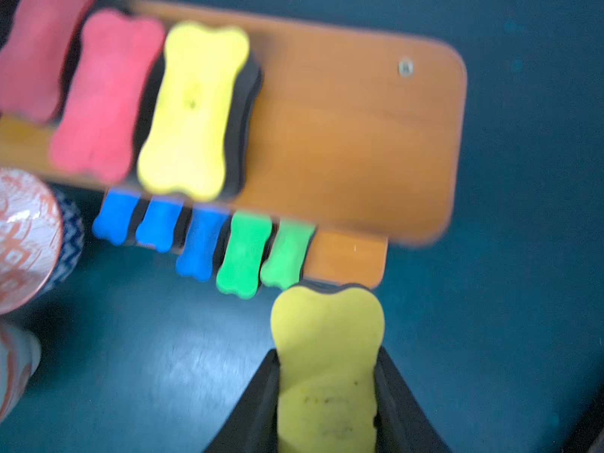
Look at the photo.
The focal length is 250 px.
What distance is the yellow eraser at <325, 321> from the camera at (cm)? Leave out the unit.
8.3

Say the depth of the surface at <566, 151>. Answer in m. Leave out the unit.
0.252

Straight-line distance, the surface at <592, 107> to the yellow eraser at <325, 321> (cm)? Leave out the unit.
37.9

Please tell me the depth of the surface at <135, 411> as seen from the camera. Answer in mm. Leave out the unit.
266

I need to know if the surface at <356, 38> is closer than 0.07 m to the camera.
no

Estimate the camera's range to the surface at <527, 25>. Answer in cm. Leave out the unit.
26.8

